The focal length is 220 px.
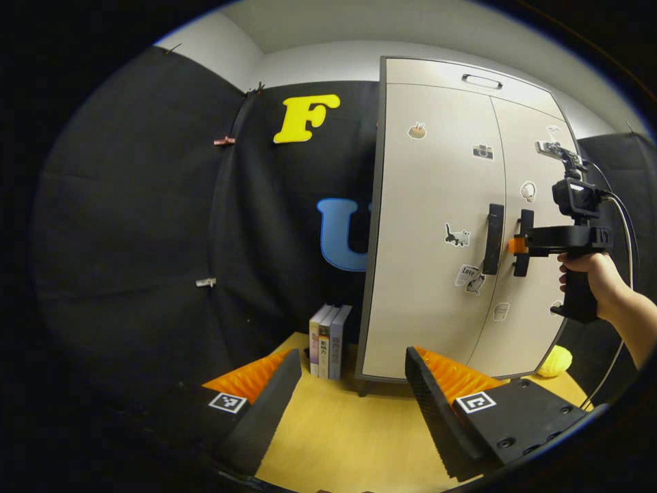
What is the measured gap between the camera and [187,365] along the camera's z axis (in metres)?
0.71

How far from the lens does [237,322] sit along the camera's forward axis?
97.5cm

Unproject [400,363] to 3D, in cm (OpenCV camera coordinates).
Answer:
(16.5, 31.8, 43.3)

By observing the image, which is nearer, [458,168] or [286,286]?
[458,168]

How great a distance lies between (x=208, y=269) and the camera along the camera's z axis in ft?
2.93

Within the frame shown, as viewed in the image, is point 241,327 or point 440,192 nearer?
point 440,192

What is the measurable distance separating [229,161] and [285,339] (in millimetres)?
991

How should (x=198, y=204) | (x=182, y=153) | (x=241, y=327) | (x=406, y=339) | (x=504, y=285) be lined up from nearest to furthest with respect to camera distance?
(x=504, y=285) → (x=406, y=339) → (x=182, y=153) → (x=198, y=204) → (x=241, y=327)

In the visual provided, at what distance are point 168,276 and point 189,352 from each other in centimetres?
41.7

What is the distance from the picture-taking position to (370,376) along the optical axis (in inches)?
18.24

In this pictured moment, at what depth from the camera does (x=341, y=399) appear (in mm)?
503

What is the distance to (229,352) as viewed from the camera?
96.3cm

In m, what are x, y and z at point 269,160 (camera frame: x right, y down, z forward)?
(-0.268, -0.430, 0.882)

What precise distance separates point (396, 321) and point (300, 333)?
2.078 ft

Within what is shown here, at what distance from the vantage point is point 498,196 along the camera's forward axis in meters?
0.32

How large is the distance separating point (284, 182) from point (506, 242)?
32.53 inches

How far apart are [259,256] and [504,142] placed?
37.84 inches

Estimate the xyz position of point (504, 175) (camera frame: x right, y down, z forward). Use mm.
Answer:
(350, -167, 314)

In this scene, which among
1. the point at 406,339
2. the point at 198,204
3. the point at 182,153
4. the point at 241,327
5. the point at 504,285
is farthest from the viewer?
the point at 241,327

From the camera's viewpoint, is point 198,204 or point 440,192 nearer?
point 440,192

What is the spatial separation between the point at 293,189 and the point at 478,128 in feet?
2.37

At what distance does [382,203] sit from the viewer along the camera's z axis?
40.6 centimetres

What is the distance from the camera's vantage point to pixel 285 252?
89.5cm
